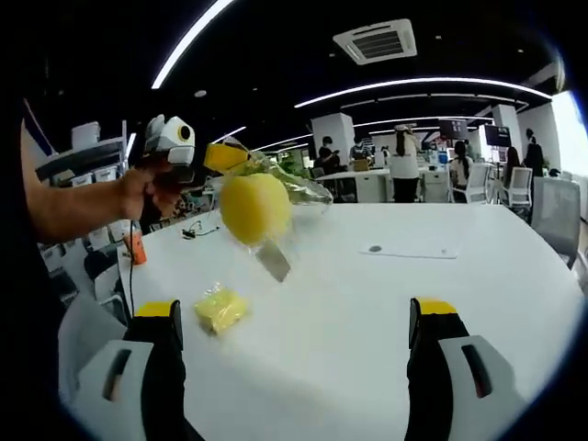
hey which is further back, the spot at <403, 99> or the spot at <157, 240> the spot at <403, 99>
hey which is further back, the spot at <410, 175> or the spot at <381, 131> the spot at <381, 131>
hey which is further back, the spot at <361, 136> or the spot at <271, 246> the spot at <361, 136>
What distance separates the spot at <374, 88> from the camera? around 11.8 feet
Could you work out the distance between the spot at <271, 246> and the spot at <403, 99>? around 19.5 feet
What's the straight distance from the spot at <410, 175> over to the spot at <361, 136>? around 14.7 feet
